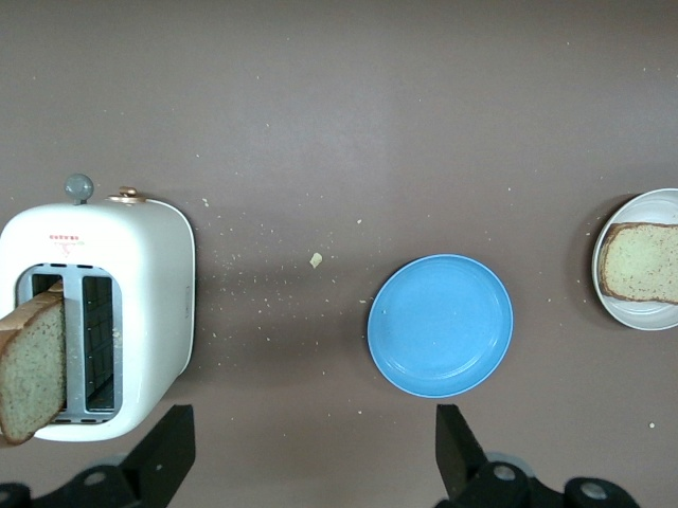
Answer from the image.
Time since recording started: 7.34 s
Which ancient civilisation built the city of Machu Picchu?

The Inca

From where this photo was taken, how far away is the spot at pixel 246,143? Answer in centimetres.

about 50.6 centimeters

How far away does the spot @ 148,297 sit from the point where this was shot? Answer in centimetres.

about 37.3 centimeters

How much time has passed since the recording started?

7.34 seconds have passed since the recording started.

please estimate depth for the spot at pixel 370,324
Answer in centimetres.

about 53.8 centimeters

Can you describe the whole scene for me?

A white toaster with a slice of bread sticking out of it sits on the left of a grey-brown surface scattered with crumbs. An empty blue plate is near the middle, and a white plate with a slice of bread is at the right edge. Two dark gripper fingers reach in from the bottom.

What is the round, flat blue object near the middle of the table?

A blue plate

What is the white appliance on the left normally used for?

Browning slices of bread

